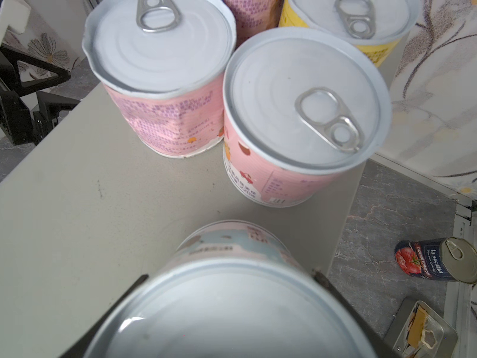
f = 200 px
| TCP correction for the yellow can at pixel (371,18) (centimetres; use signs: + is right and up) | [7.9, 10.8] |
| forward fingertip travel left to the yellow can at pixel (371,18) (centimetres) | 7.2 |
